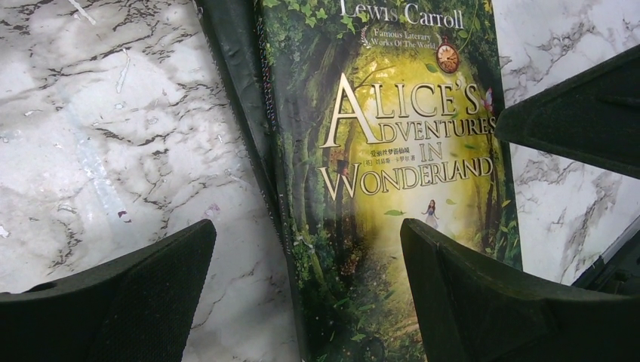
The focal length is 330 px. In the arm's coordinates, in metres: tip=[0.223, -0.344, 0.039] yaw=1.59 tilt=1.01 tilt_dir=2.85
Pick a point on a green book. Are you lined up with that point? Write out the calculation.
Green book: at (380, 68)
Spot straight below the gripper: (307, 225)
Offset right in the picture: about 0.039 m
Offset up in the picture: about 0.078 m
Picture right, in the arm's axes = (cos(yaw), sin(yaw)) = (cos(1.59), sin(1.59)) = (-0.019, 1.000)
Picture up, in the arm's axes = (-sin(yaw), cos(yaw)) = (-1.000, -0.019)
Move = offset right * picture right + offset up * picture up = 0.039 * (-0.019, 1.000) + 0.078 * (-1.000, -0.019) = (-0.079, 0.038) m
New position = tip + move = (0.223, -0.344) + (-0.079, 0.038) = (0.144, -0.306) m
Length of the move = sqrt((-0.079)^2 + 0.038^2) = 0.088 m
Lined up (within 0.02 m)? 0.088 >= 0.02, so no
